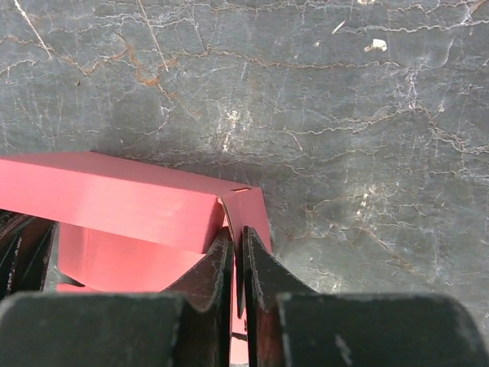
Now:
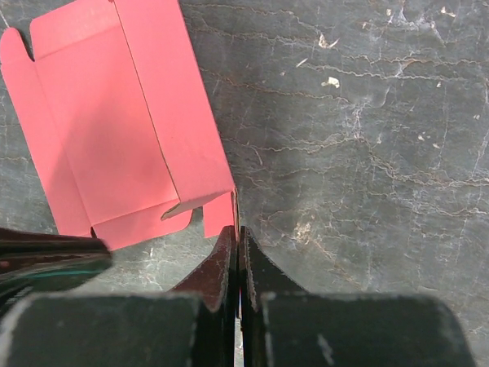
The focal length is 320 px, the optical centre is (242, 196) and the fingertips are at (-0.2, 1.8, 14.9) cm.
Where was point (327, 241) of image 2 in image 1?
[382, 230]
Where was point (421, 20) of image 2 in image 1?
out of view
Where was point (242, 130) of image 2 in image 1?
[277, 115]
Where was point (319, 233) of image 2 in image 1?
[372, 221]
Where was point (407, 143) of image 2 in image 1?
[479, 107]
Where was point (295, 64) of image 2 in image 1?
[331, 31]
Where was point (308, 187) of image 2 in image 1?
[356, 170]
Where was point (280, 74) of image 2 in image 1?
[313, 45]
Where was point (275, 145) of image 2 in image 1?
[314, 128]
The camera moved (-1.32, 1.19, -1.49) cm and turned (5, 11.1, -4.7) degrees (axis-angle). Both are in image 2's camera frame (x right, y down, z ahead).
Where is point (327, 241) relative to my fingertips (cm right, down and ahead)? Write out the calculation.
In image 1: (382, 230)
Lens distortion: small
With the camera's turn undone = (382, 230) rotated by (-5, -11.1, 4.7) degrees = (310, 264)
Disparity in y = 264 - 241 = 23 px
Pixels from centre = 264 - 196 = 68 px
Depth = (focal length × move down - pixels from centre × move ahead) / disparity = (320 × 1.19 - 68 × (-1.49)) / 23 = (380.8 - (-101.32)) / 23 = 482.12 / 23 = 21.0 cm
Right of the camera = (x - centre x) × depth / focal length = (327 - 242) × 21.0 / 320 = 5.6 cm
Down from the camera = (y - centre y) × depth / focal length = (241 - 196) × 21.0 / 320 = 3.0 cm
Offset = (right, down, depth) - fingertips = (5.6, 3.0, 21.0) - (-0.2, 1.8, 14.9) = (5.8, 1.2, 6.1) cm
Between the fingers? no
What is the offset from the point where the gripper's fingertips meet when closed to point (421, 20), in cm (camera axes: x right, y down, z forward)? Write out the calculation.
In image 1: out of view, so can't triangulate
Estimated depth ≈ 18.9 cm
Right of the camera ≈ 10.8 cm
Down from the camera ≈ -10.5 cm
Offset = (right, down, depth) - fingertips = (10.8, -10.5, 18.9) - (-0.2, 1.8, 14.9) = (11.0, -12.3, 4.0) cm
Between the fingers? no
